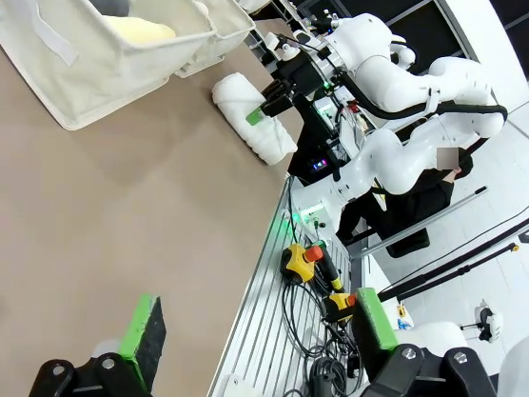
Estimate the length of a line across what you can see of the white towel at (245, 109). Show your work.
Actual span ≈ 20.7 cm
Endpoints: (223, 78), (281, 159)
Span in pixels = √((281 − 223)² + (159 − 78)²) = 100 px
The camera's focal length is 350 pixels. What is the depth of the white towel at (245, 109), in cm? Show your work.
Distance from the camera = focal length × actual span ÷ span in pixels = 350 × 20.7 ÷ 100 = 72.5 cm
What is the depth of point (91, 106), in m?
0.360
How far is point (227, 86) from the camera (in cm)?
66.6
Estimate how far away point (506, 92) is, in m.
3.276
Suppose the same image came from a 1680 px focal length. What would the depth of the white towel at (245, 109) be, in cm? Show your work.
Distance from the camera = focal length × actual span ÷ span in pixels = 1680 × 20.7 ÷ 100 = 347.8 cm
